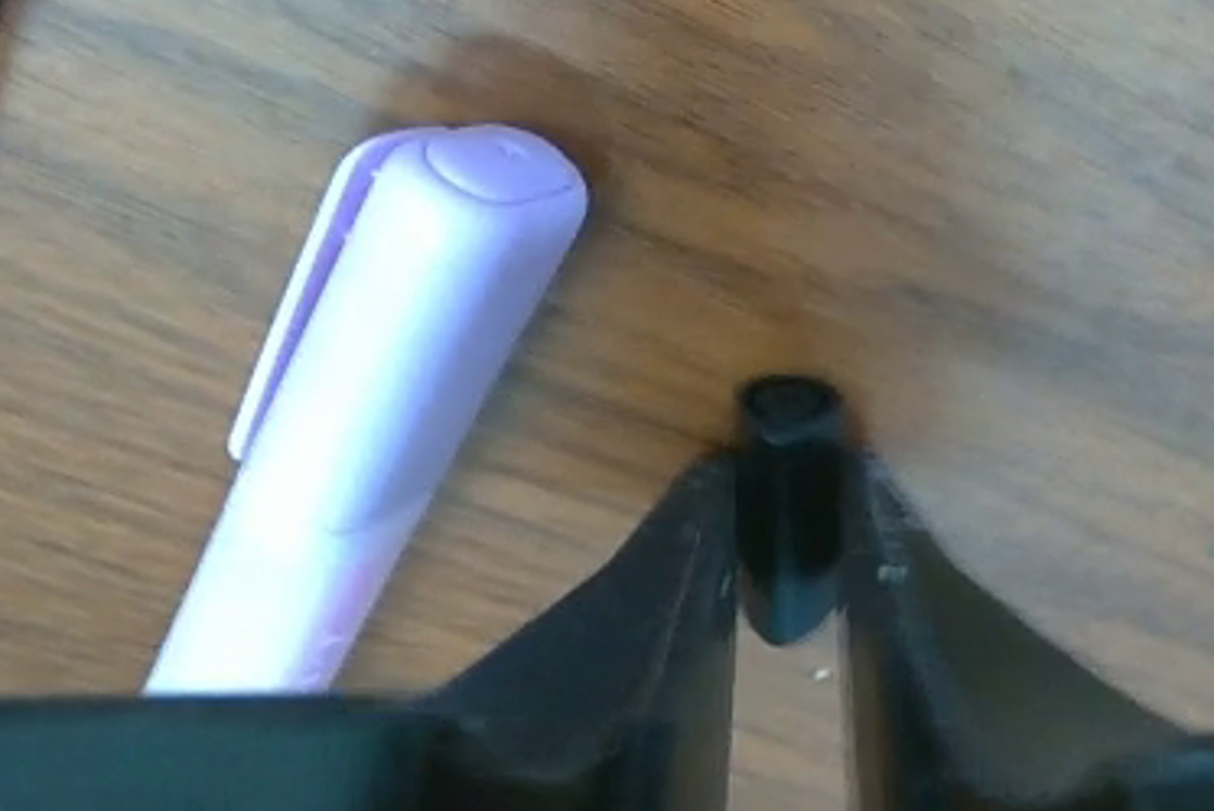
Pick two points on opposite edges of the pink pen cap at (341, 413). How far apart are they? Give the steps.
Real size ≈ 2.1 cm
Endpoints: (256, 371), (448, 467)
Apparent size = √((448 - 256)² + (467 - 371)²) = 215 px
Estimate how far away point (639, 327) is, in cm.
14.0
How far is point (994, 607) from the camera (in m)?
0.096
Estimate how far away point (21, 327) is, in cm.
13.6
